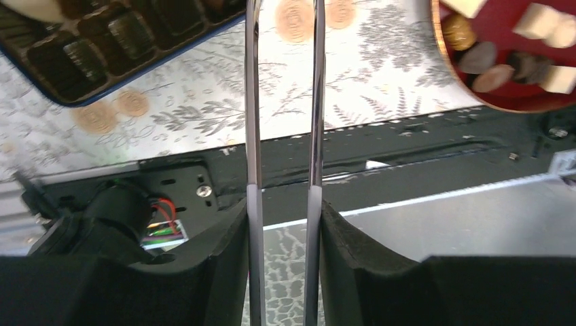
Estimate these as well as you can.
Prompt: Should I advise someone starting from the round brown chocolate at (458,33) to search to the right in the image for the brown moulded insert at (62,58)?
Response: no

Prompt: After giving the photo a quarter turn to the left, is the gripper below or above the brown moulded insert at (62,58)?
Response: above

